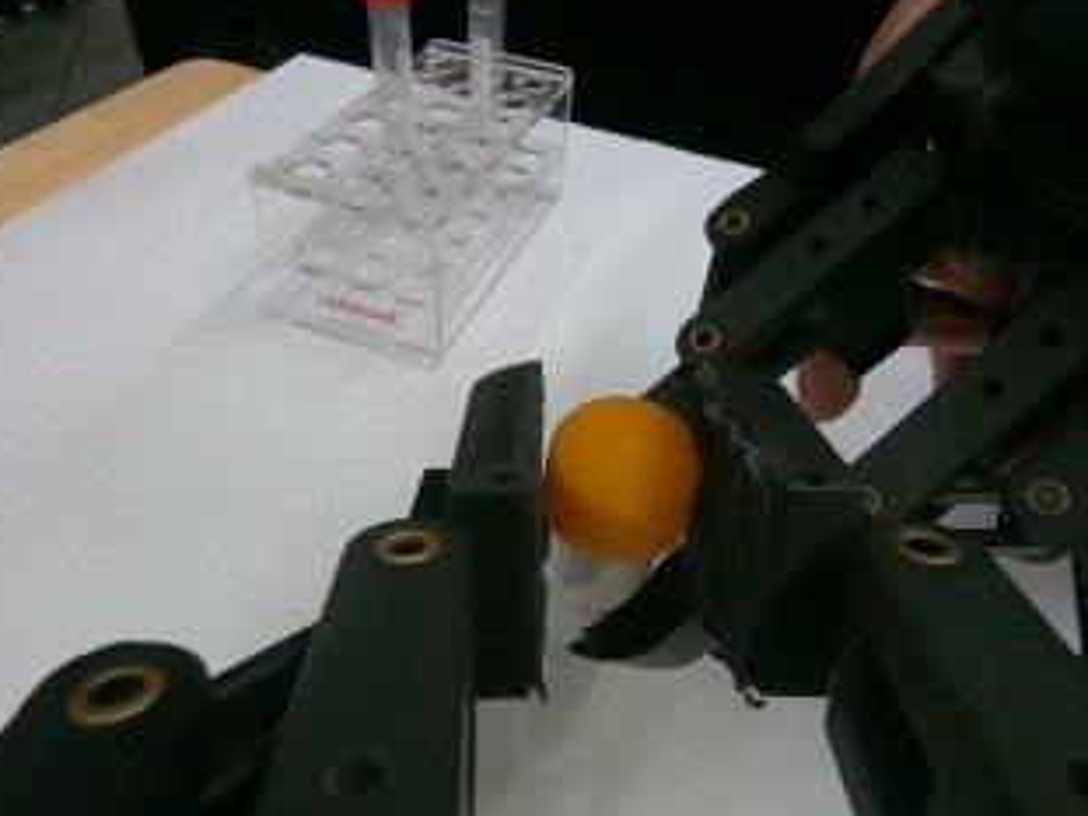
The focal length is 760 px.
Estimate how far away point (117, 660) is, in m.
0.06
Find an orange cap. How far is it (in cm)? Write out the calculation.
Pixel: (620, 478)
Edge pixels: (601, 559), (637, 402)
Size in the image = √((637 − 601)² + (559 − 402)²) = 161 px
True size ≈ 1.9 cm
Distance = focal length × true size / size in the image = 760 × 1.9 / 161 = 9.0 cm
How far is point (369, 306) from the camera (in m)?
0.35
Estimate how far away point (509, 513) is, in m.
0.07
